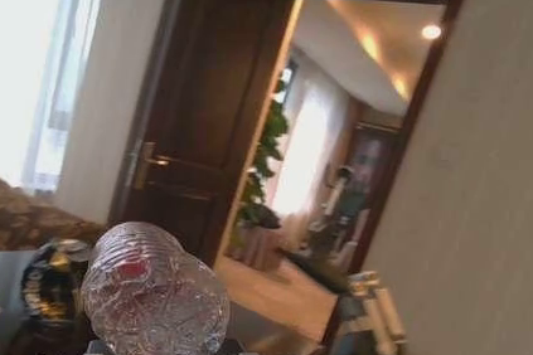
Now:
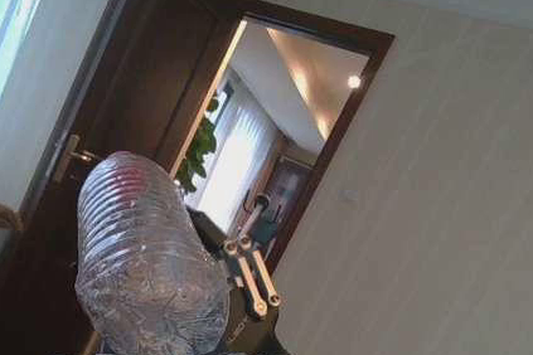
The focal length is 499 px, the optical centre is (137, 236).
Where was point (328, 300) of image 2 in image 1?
[434, 269]
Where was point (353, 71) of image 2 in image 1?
[429, 21]
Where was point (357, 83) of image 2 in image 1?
[436, 33]
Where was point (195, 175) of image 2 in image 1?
[271, 159]
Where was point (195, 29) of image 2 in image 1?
[252, 15]
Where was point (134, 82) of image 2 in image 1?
[198, 80]
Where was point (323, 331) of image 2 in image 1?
[433, 302]
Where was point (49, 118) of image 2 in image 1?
[122, 130]
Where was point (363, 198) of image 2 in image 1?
[458, 156]
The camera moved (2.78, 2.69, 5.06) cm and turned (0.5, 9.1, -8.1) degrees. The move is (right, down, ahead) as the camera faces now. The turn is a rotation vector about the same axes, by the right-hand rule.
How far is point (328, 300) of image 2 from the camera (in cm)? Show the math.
Match in image 1: (434, 269)
Lens distortion: small
Without the rotation = (434, 269) rotated by (-0.5, -9.1, 8.1) degrees = (329, 304)
Shift in y = 304 - 300 = 4 px, too small to triangulate
Depth ≈ 241.0 cm
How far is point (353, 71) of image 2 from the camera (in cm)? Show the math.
Match in image 1: (429, 21)
Lens distortion: small
Without the rotation = (429, 21) rotated by (-0.5, -9.1, 8.1) degrees = (354, 77)
Shift in y = 77 - 71 = 6 px, too small to triangulate
Depth ≈ 259.4 cm
